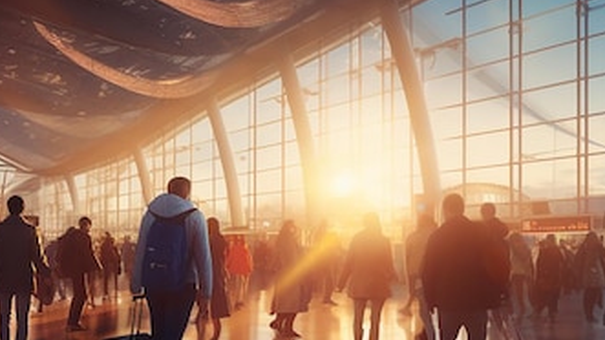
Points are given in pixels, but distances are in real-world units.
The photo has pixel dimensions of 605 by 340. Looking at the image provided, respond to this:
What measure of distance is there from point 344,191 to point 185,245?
2038 centimetres

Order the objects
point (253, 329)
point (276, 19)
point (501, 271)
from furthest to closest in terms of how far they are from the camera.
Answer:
point (276, 19), point (253, 329), point (501, 271)

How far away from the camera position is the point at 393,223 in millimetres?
22753

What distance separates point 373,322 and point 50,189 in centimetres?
5944

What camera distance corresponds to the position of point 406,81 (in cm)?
2056

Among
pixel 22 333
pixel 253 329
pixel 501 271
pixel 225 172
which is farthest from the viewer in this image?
pixel 225 172

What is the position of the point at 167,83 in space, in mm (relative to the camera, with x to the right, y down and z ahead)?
(-5309, -3380, 25356)

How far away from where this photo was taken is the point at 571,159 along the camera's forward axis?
18.3 metres

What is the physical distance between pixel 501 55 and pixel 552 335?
45.0 feet

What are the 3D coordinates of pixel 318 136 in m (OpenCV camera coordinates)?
(0.74, -1.40, 26.59)

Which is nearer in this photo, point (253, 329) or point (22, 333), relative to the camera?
point (22, 333)

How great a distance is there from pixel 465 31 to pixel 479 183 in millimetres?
5255

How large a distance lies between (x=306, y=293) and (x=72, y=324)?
344cm

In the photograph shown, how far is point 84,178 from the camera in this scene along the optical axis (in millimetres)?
52566

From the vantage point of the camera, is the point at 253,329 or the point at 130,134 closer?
the point at 253,329

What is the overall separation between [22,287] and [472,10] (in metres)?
18.5

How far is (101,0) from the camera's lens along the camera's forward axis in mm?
20545

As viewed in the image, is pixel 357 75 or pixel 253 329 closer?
pixel 253 329

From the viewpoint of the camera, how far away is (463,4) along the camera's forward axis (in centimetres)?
2149

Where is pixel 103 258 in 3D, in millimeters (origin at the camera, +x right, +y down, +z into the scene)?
(-4395, 1990, 13908)

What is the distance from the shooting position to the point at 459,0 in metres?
21.6

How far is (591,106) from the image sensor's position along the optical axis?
59.4ft

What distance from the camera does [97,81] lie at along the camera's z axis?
93.4 feet
